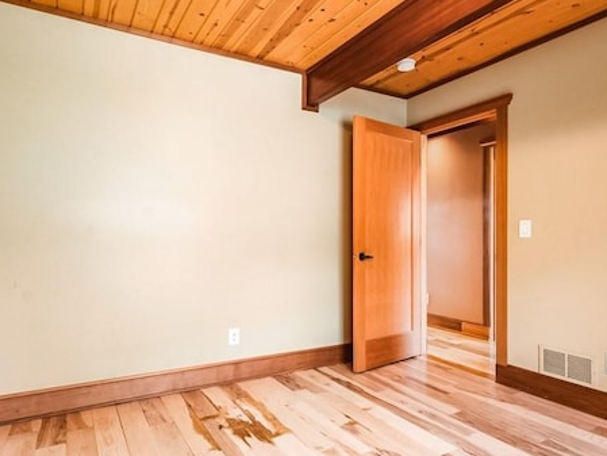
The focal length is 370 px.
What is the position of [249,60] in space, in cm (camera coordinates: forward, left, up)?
(275, 42, 124)

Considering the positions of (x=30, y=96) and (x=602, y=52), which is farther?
(x=602, y=52)

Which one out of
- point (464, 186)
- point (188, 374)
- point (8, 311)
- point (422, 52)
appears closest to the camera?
point (8, 311)

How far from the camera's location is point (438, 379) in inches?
112

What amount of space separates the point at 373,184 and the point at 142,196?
180 centimetres

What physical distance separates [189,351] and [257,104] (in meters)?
1.86

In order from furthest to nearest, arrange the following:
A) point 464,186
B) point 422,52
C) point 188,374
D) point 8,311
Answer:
point 464,186 > point 422,52 > point 188,374 > point 8,311

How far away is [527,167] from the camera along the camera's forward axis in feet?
9.19

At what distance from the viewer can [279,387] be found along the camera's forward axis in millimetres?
2549

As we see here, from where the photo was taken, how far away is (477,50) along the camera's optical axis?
287cm

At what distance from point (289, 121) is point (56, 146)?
167 cm

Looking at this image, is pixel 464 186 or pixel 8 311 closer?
pixel 8 311

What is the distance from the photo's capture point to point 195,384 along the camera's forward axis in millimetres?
2419

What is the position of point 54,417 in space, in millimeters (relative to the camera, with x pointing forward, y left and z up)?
(1914, 1440, -1098)

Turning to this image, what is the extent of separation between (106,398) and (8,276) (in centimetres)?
92

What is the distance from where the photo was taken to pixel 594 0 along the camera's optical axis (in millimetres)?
2338

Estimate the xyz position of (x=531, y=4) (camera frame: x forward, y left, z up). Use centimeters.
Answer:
(233, -127, 126)

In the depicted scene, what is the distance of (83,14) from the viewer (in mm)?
2095

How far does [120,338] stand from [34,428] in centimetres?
63

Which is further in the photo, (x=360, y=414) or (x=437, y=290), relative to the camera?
(x=437, y=290)

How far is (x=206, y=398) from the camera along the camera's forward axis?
2295mm

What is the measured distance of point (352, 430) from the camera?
200 centimetres

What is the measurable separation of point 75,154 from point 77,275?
0.72m
